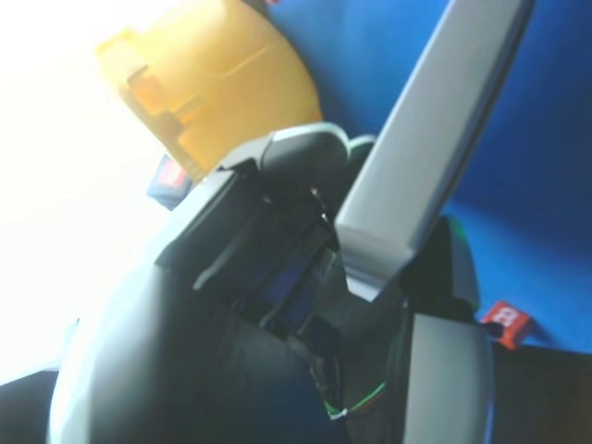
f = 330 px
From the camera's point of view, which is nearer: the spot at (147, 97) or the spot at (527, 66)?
The spot at (527, 66).

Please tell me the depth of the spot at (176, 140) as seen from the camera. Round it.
8 in.

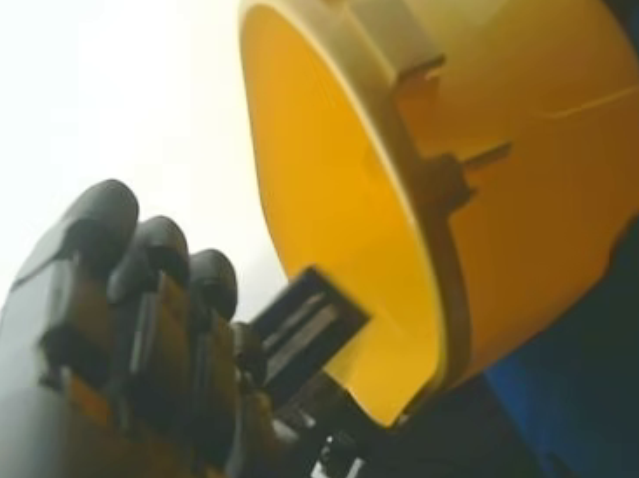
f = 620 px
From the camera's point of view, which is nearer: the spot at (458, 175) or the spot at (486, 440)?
The spot at (458, 175).

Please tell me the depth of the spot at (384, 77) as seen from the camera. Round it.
8 in.

